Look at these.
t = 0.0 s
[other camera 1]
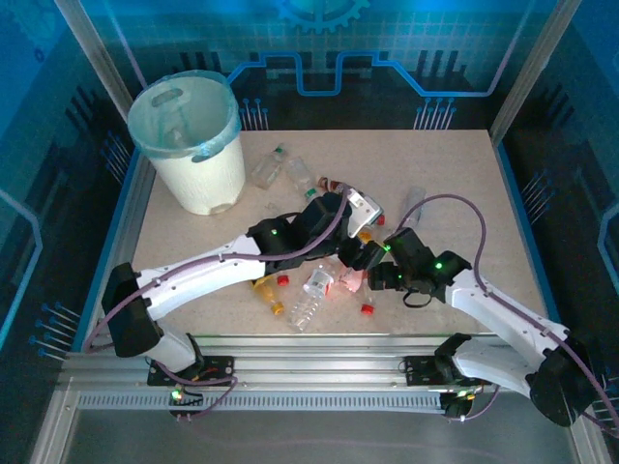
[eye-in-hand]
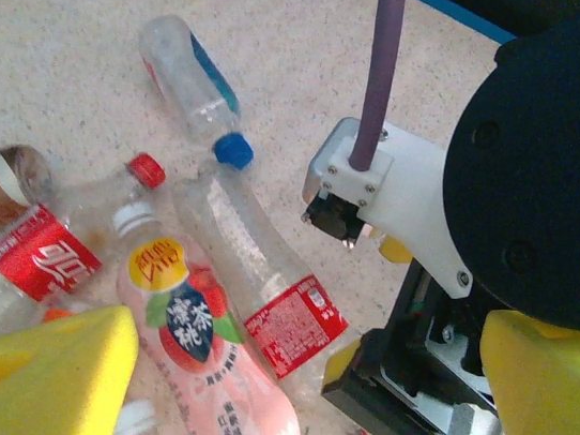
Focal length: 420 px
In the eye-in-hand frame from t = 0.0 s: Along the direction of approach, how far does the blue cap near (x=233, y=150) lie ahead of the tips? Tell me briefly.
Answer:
260mm ahead.
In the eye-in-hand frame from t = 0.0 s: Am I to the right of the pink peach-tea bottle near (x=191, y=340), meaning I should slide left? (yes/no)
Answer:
yes
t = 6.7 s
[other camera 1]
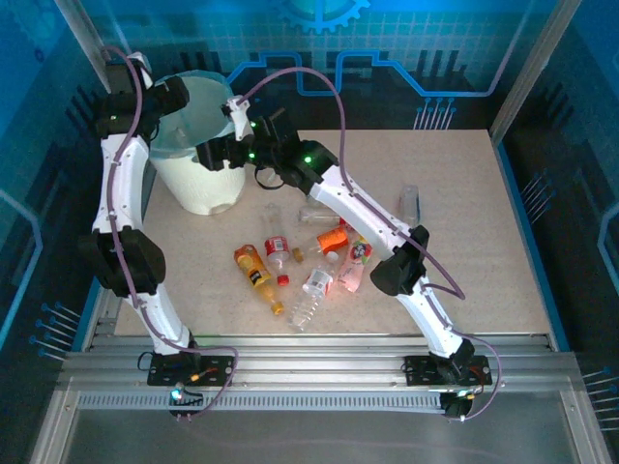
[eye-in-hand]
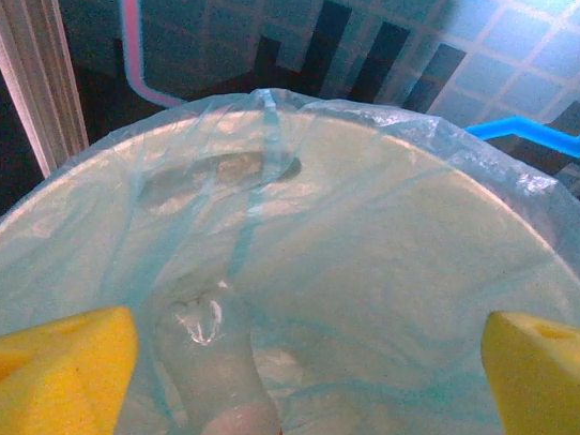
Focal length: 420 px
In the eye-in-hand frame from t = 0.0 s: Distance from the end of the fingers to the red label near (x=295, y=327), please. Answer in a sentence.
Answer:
The red label near (x=295, y=327) is 191mm away.
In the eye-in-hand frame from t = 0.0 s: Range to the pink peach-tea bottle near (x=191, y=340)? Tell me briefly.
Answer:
Approximately 258mm.
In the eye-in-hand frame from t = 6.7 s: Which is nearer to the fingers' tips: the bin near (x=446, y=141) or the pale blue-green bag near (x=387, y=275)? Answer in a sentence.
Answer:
It's the bin.
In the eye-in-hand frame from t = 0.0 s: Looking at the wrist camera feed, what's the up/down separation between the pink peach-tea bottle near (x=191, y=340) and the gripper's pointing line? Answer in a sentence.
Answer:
The pink peach-tea bottle near (x=191, y=340) is 134mm down.
